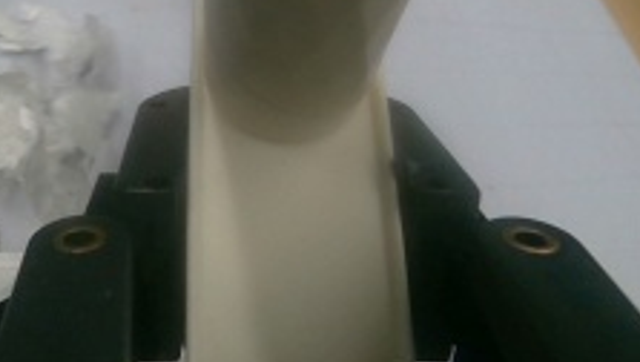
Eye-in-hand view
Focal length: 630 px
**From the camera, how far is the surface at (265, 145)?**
88 millimetres.

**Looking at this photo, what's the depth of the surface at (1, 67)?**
198 millimetres.

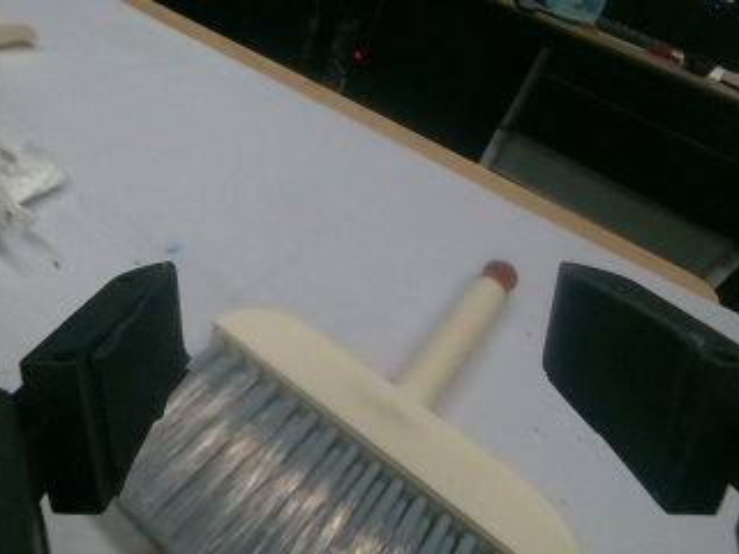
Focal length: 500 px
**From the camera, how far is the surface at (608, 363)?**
85 millimetres.

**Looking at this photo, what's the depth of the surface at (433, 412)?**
231 millimetres.

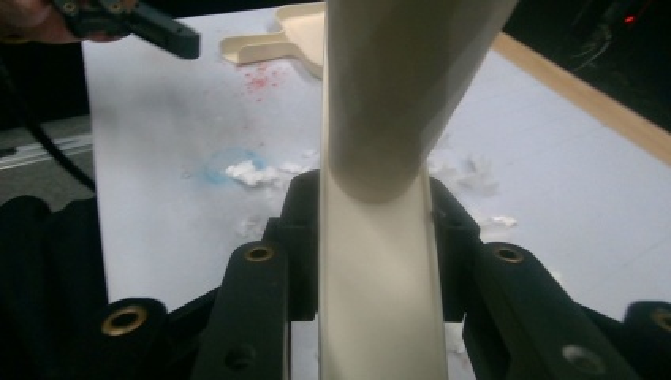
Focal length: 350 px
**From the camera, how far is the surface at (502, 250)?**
73 millimetres.

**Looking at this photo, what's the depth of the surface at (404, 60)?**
55 millimetres.

